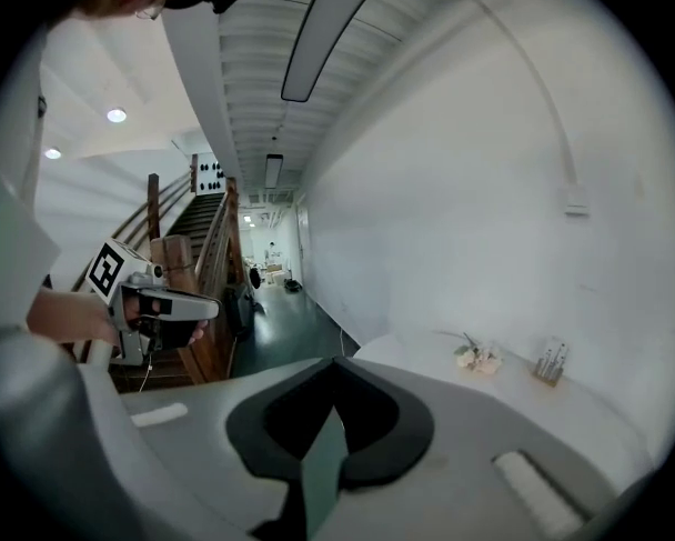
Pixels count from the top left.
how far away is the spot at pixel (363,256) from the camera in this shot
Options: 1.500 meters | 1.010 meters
1.500 meters
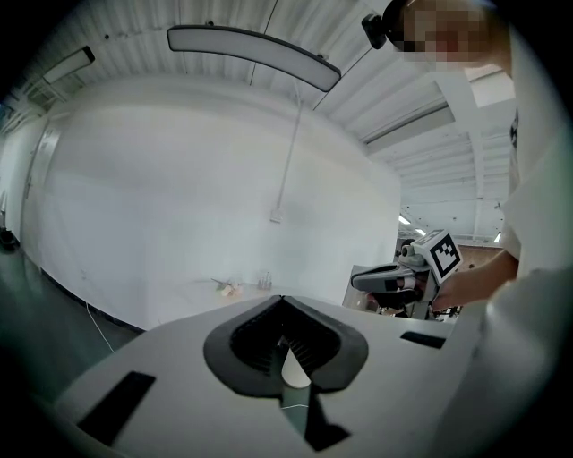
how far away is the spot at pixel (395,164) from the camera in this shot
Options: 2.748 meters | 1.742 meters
1.742 meters
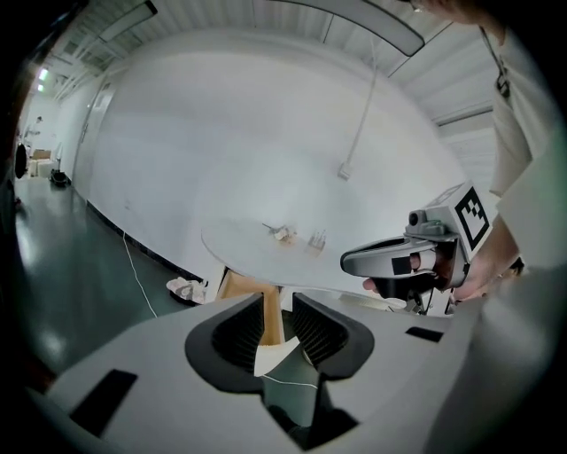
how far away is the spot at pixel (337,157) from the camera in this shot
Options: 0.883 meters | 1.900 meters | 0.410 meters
0.883 meters
